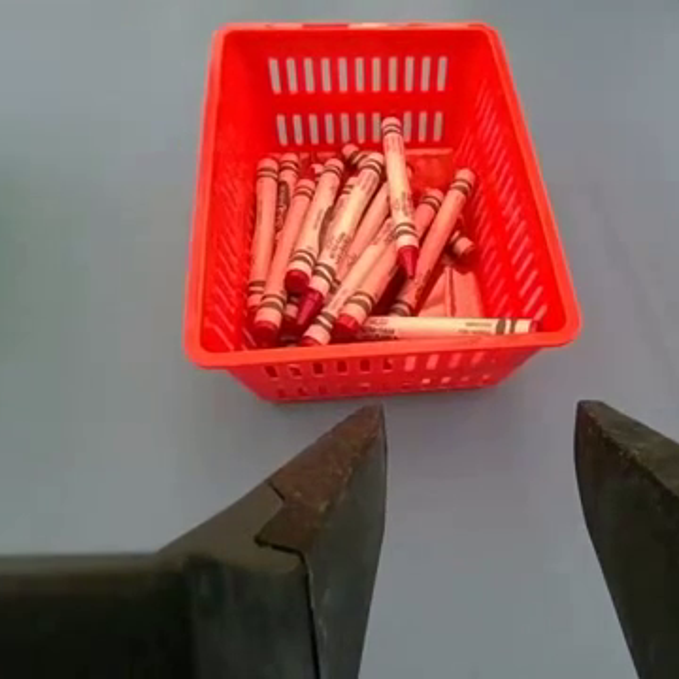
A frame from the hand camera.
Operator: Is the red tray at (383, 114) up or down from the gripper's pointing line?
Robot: up
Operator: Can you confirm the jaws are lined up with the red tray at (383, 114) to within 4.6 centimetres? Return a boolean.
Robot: false
